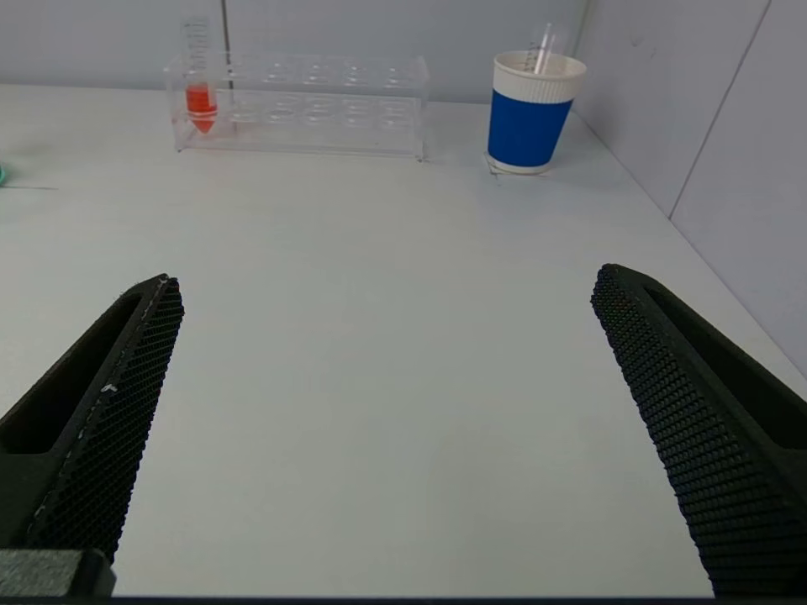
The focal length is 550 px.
How long is the blue-banded paper cup seen at (x=533, y=95) in reality, in centimetres? about 8.9 cm
What's the actual width across the blue-banded paper cup seen at (x=533, y=95), in centimetres? about 6.3 cm
Report the depth value at the blue-banded paper cup seen at (x=533, y=95). Answer in centimetres. about 45.2 cm
